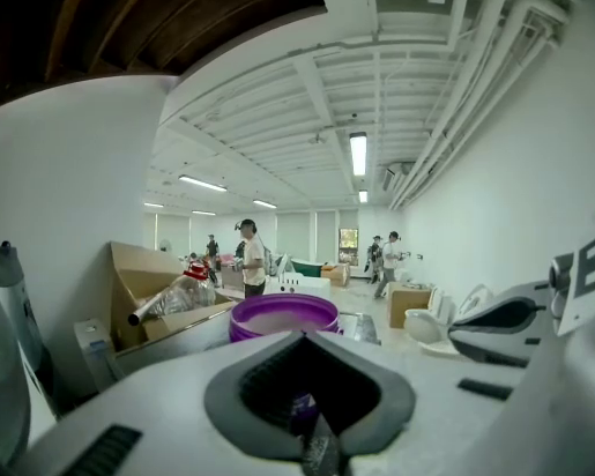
Quick one: depth of the spot at pixel (336, 263)? I need it in centimetres. Roughly is fine. Don't use digits. five hundred seven centimetres
At what distance from the camera does the tub near (282, 315) appear? I need it in centimetres. Roughly is fine. Don't use digits. thirty-one centimetres
How far away from the viewer does the spot at pixel (232, 141) sit? I need it in centimetres. Roughly is fine. Don't use digits. two hundred thirty-eight centimetres
How far into the scene is the spot at pixel (462, 237), counting from the camera? I need it in centimetres. Roughly is fine. Don't use digits. one hundred seventy-one centimetres
Can you tell how far the spot at pixel (156, 307) is from the camera? I need it in centimetres. Roughly is fine. Don't use digits. sixty-three centimetres
Which is closer to where the photo was taken from, the spot at pixel (355, 250) or the spot at pixel (448, 187)? the spot at pixel (448, 187)
Less than 100 centimetres from the camera: is that where the spot at pixel (250, 138) is? True or false? false
Give the 3D distance separating the spot at pixel (462, 237) and the tub near (282, 315). I need it in centimetres. Roughly is fine. Don't use digits. two hundred fifty-five centimetres
